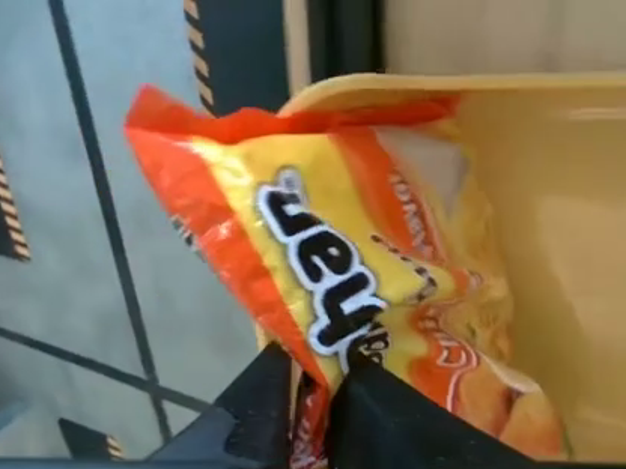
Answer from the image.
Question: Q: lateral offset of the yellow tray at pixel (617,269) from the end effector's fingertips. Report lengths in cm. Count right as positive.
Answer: 10.1

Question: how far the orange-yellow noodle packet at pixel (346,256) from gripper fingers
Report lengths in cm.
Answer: 3.0

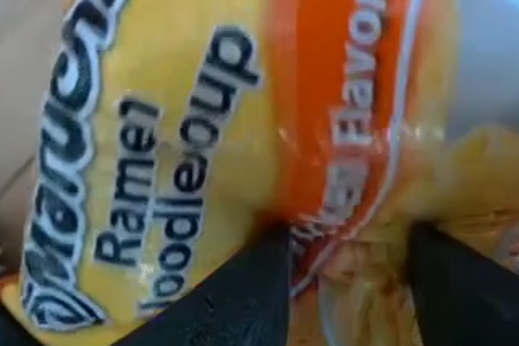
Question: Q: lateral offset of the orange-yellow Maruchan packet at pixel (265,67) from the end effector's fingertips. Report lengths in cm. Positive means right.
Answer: -1.5

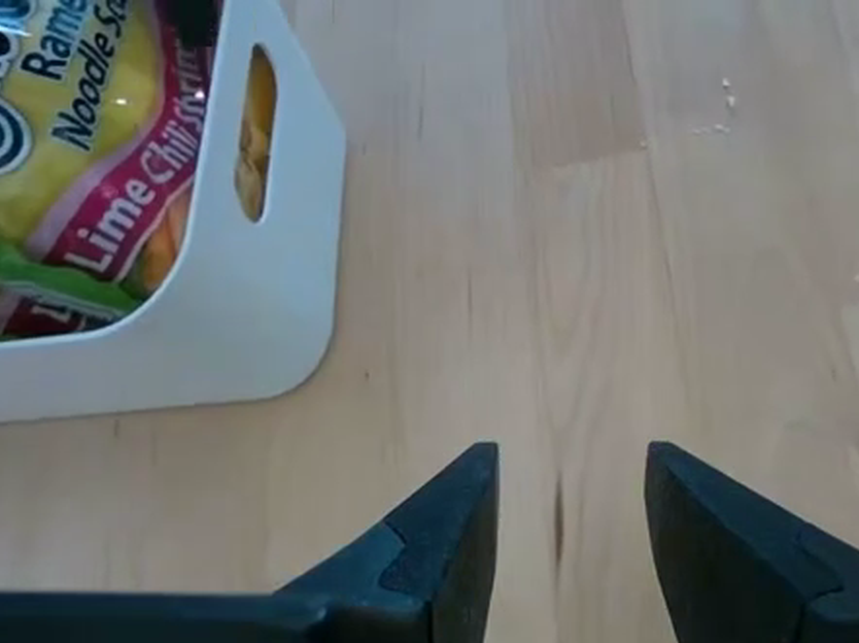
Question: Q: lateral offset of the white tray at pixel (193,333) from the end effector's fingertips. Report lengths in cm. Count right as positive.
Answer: -9.3

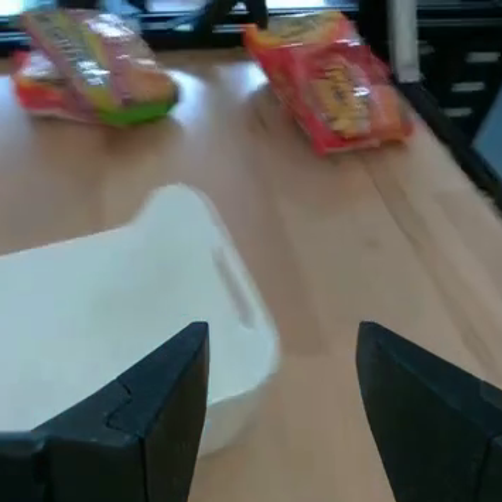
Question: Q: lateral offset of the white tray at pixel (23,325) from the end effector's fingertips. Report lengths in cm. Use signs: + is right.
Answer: -15.2

